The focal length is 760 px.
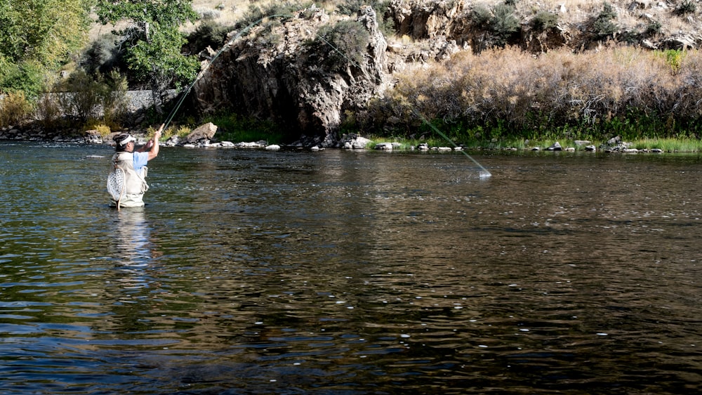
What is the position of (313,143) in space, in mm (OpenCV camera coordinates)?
(-2547, -3689, 51375)

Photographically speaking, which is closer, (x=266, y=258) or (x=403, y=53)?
(x=266, y=258)

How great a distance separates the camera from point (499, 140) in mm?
45125

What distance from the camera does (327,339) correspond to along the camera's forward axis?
6828 mm

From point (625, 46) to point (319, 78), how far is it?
68.0ft

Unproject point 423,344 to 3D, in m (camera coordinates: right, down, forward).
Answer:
(0.64, 1.30, 6.71)

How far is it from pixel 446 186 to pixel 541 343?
15372mm

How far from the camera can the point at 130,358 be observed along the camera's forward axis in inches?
247

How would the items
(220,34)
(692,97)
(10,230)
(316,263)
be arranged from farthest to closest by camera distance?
(220,34)
(692,97)
(10,230)
(316,263)

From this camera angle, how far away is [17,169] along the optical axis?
1082 inches

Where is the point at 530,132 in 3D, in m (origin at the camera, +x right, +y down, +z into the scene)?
(10.72, -3.88, 45.28)

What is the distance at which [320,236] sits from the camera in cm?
1292

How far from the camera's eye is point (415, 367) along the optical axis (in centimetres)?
610

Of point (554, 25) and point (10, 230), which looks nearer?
point (10, 230)

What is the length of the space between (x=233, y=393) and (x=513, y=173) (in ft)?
71.4

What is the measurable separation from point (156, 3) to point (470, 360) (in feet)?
197

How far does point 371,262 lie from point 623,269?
3.36 meters

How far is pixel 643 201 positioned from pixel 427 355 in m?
13.2

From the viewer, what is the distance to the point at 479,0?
63.2m

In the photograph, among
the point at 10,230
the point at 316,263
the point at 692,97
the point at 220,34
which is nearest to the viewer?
the point at 316,263

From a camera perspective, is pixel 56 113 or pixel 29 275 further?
pixel 56 113

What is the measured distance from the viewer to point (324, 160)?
113ft

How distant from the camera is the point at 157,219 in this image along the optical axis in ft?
49.1
